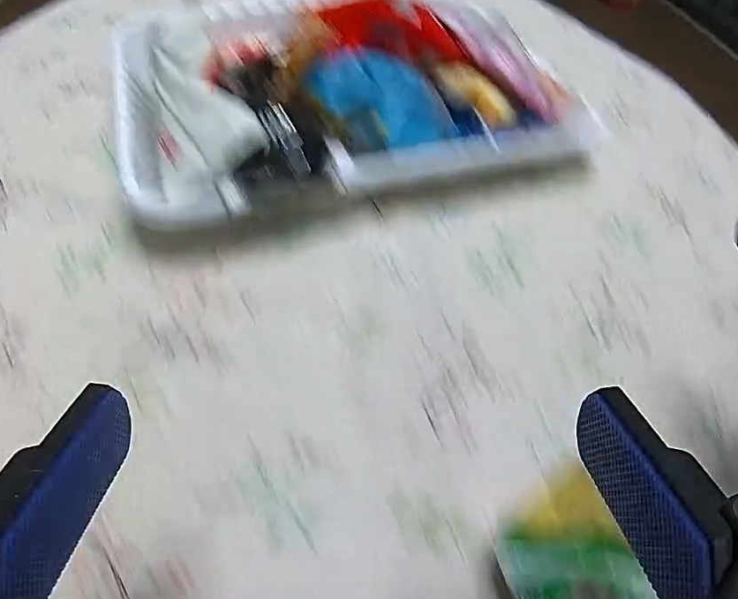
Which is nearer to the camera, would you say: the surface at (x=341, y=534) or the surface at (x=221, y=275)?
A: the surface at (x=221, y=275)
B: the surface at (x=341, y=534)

B: the surface at (x=341, y=534)

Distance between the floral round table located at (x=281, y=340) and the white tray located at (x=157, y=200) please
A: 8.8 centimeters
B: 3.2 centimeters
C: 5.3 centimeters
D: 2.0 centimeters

A: 8.8 centimeters

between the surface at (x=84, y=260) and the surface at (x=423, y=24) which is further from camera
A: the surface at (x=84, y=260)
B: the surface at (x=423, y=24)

B: the surface at (x=423, y=24)

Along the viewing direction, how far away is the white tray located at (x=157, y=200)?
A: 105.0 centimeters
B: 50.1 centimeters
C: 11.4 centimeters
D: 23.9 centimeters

D: 23.9 centimeters

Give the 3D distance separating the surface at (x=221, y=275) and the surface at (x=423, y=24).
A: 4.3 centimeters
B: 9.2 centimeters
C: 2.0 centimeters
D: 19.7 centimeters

D: 19.7 centimeters

